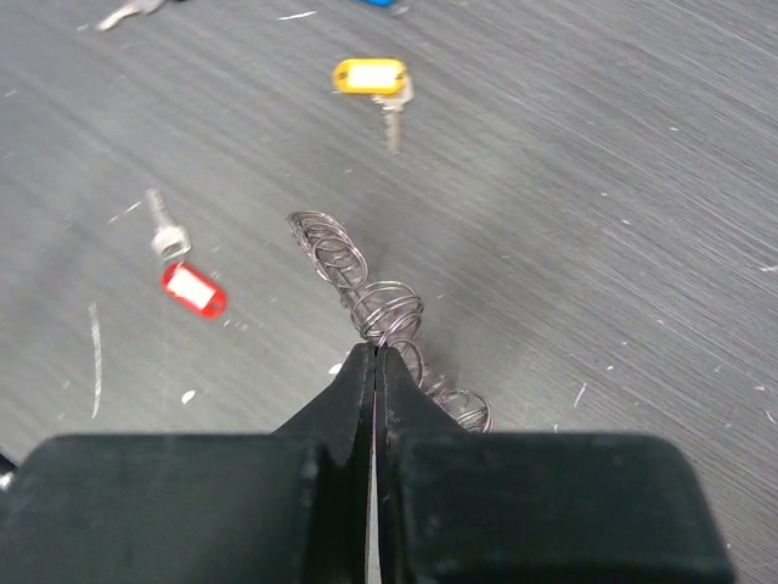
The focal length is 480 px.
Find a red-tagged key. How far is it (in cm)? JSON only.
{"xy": [196, 291], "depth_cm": 32.3}
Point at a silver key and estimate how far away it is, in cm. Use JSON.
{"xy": [172, 243], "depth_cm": 33.0}
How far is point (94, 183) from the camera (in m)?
0.338
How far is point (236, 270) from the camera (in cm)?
32.4
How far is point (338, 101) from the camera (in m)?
0.318
